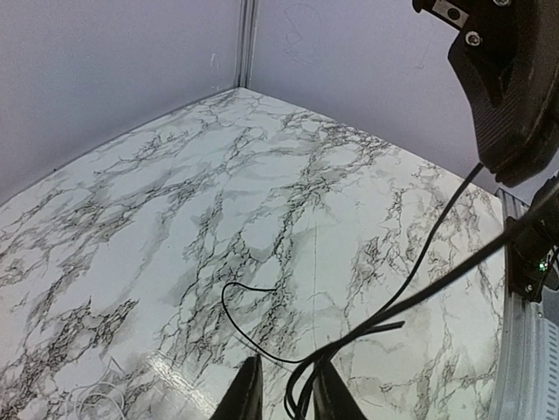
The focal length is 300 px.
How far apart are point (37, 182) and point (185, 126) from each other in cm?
30.5

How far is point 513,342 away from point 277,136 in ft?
1.71

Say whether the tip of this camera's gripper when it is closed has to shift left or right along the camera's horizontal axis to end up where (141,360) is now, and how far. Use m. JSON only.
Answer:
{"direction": "left", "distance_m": 0.133}

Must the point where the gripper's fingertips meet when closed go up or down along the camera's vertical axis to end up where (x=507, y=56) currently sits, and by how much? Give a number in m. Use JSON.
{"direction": "up", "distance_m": 0.108}

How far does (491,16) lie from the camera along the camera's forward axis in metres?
0.07

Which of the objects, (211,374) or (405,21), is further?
(405,21)

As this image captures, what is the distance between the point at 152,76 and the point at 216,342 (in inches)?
21.00

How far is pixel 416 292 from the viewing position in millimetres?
325

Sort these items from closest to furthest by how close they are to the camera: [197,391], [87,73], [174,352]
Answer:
1. [197,391]
2. [174,352]
3. [87,73]

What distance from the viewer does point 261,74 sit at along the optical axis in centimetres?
74.8

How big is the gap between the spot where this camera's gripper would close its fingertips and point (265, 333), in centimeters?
18.9

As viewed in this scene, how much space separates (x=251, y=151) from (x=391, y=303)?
335 millimetres

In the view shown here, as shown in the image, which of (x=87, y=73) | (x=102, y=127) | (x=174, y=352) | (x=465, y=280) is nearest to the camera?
(x=174, y=352)

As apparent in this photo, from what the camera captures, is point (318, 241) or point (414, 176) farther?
point (414, 176)

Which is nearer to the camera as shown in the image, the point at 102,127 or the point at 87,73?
the point at 87,73

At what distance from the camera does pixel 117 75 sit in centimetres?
45.3

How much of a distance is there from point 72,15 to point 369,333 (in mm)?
619

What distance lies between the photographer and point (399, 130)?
0.62 metres

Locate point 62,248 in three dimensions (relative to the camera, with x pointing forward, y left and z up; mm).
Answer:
(299, 282, -40)

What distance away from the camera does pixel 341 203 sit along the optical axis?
429 mm

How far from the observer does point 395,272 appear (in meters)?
0.34

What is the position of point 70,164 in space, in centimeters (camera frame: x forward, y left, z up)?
(42.1, 37.9, 9.2)

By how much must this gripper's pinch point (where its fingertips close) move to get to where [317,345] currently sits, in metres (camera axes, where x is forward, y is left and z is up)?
(0.174, -0.031, -0.072)

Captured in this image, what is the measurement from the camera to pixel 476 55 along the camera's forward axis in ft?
0.26

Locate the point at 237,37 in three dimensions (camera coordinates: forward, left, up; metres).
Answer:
(0.675, 0.126, 0.471)

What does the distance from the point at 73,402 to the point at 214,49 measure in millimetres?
731

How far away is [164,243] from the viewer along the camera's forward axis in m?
0.33
